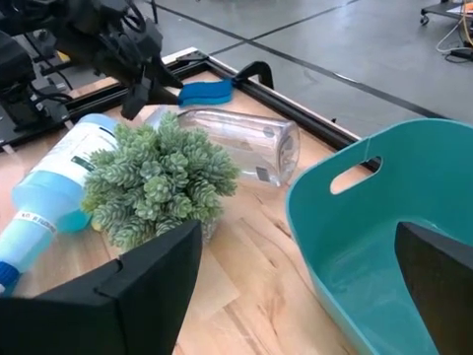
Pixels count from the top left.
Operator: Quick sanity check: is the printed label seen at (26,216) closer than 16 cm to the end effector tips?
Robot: no
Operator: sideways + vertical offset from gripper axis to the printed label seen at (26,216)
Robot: left by 28.0 cm / down by 10.6 cm
